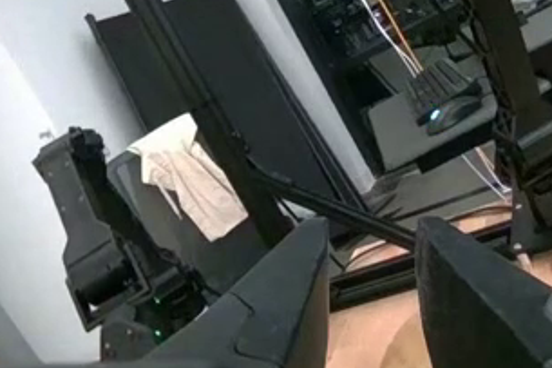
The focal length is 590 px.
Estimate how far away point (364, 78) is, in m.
3.712
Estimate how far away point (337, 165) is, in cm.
370.1
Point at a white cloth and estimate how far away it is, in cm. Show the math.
Position in the image: (178, 167)
Edge pixels: (156, 131), (218, 237)
Size in the image = √((218 - 156)² + (237 - 131)²) = 123 px
Real size ≈ 42.9 cm
Distance = focal length × real size / size in the image = 590 × 42.9 / 123 = 205.8 cm
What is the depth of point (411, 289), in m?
0.794
